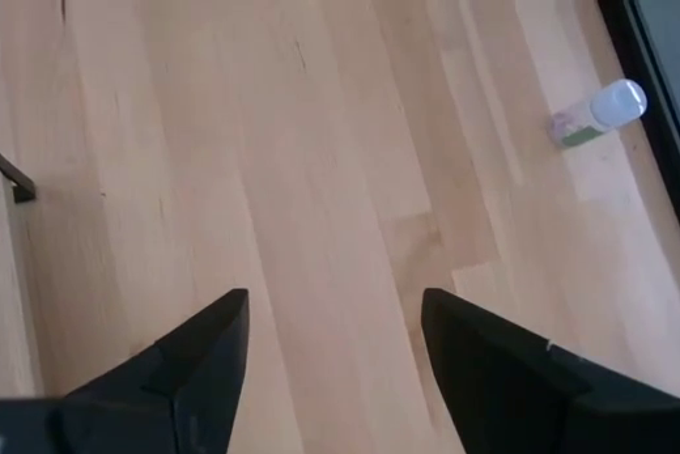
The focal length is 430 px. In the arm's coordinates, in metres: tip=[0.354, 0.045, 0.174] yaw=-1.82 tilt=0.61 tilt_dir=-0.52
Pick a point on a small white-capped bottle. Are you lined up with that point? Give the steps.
Small white-capped bottle: at (613, 109)
Spot straight below the gripper: (258, 324)
Error right in the image ≈ 0.260 m
Error up in the image ≈ 0.161 m
Image right, in the arm's axes = (cos(yaw), sin(yaw)) = (cos(-1.82), sin(-1.82)) = (-0.247, -0.969)
Image up, in the arm's axes = (-sin(yaw), cos(yaw)) = (0.969, -0.247)
Move = error right * image right + error up * image up = 0.260 * (-0.247, -0.969) + 0.161 * (0.969, -0.247) = (0.092, -0.292) m
Goal = tip + move = (0.354, 0.045) + (0.092, -0.292) = (0.446, -0.247) m
Distance to move = sqrt(0.092^2 + (-0.292)^2) = 0.306 m
Lined up (within 0.02 m)? 0.306 >= 0.02, so no
